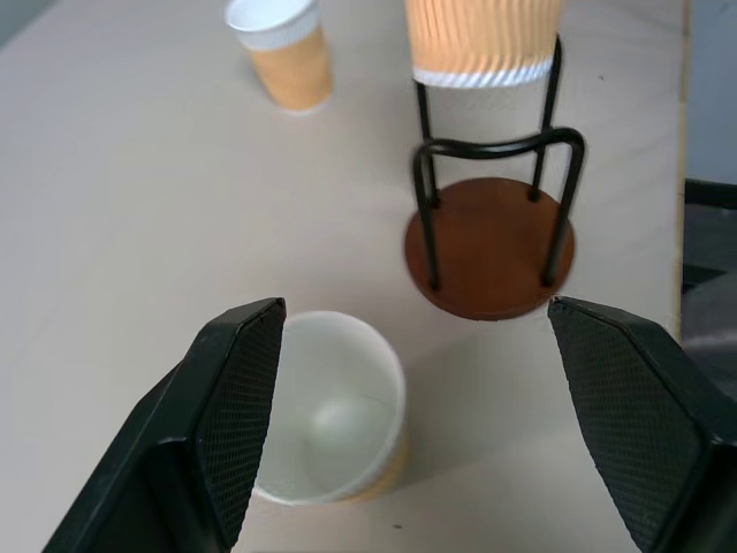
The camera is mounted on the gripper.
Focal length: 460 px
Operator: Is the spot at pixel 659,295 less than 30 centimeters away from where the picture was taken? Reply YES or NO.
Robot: YES
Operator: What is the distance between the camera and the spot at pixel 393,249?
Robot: 30.3 centimeters
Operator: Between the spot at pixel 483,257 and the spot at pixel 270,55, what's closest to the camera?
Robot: The spot at pixel 483,257
